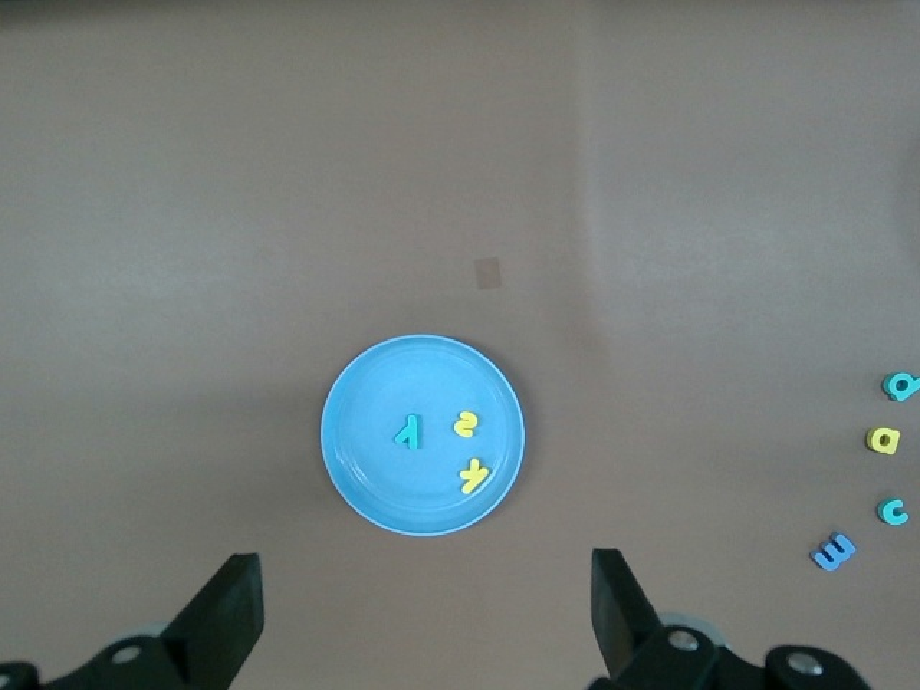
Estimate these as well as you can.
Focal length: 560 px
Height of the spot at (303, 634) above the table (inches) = 0.0
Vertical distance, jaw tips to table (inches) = 15.5
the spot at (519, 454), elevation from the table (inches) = 0.8
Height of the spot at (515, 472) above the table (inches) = 0.9
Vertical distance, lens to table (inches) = 21.7
